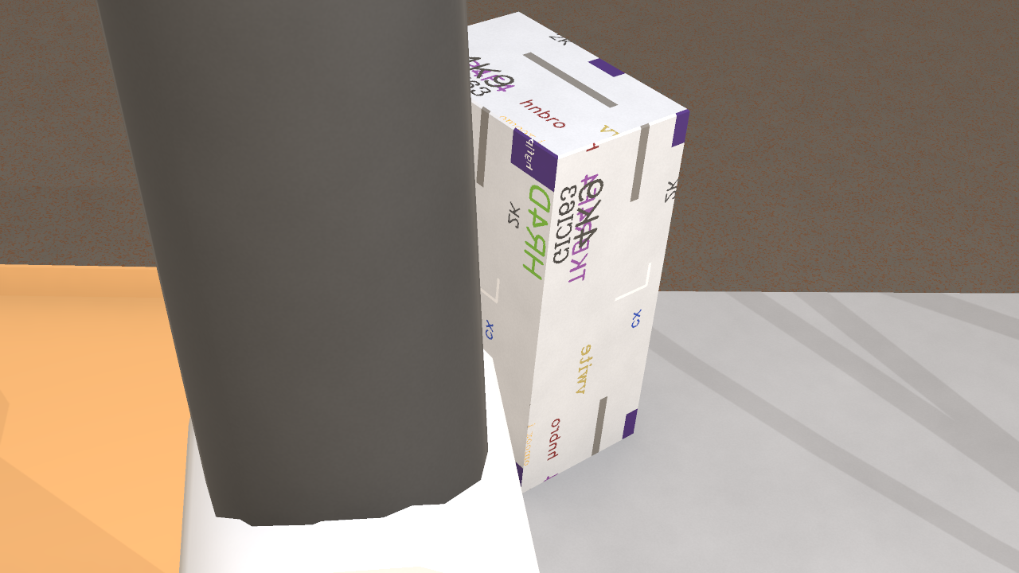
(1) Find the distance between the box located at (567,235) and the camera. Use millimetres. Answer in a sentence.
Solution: The range from the camera to the box located at (567,235) is 494 millimetres.
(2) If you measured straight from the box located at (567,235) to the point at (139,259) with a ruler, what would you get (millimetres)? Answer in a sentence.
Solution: The estimated distance from the point at (139,259) to the box located at (567,235) is 1714 millimetres.
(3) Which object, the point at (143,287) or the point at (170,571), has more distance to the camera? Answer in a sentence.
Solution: Comparing how far the point at (143,287) and the point at (170,571) are from the camera, the farther is the point at (143,287).
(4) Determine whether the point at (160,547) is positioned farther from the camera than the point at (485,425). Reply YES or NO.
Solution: YES.
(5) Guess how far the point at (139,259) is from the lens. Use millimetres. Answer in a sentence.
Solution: Looking through the camera, the point at (139,259) is about 2097 millimetres away.
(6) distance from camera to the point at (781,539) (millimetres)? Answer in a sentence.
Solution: In this image, the depth of the point at (781,539) is roughly 556 millimetres.
